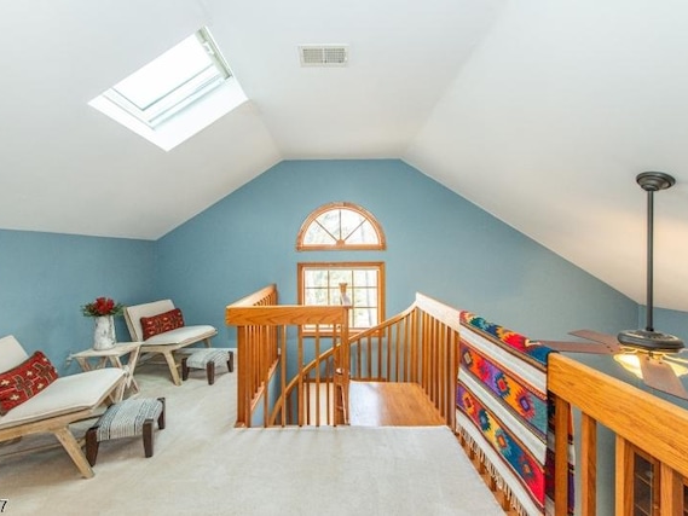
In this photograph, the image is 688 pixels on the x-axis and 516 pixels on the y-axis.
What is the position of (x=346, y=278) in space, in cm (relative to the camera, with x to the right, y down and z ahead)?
(2, 30, 483)

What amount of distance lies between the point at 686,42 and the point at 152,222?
4673mm

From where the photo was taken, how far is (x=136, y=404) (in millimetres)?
2281

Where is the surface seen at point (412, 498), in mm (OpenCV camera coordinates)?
(353, 1251, 1736)

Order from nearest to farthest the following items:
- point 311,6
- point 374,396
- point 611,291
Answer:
point 311,6 < point 374,396 < point 611,291

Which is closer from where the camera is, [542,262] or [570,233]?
[570,233]

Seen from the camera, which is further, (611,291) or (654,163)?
(611,291)

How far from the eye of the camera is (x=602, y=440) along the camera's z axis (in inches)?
172

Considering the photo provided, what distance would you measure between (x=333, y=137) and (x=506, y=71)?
2.01 m

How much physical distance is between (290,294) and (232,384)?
1593 mm

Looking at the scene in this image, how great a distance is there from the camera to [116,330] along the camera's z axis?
376cm

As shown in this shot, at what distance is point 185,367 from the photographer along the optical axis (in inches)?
137

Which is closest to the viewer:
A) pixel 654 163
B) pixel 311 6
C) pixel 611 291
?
pixel 311 6

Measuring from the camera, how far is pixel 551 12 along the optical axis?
169 cm

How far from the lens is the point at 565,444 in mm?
1359

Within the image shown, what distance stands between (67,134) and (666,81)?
3376 millimetres

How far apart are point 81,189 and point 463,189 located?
4.15m

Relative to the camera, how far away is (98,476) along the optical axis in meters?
1.89

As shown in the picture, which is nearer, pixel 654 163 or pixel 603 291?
pixel 654 163

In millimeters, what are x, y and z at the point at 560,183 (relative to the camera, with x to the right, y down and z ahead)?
(1884, -657, 2978)

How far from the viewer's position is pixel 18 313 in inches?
101

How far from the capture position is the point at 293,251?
185 inches

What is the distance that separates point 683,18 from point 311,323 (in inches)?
95.9
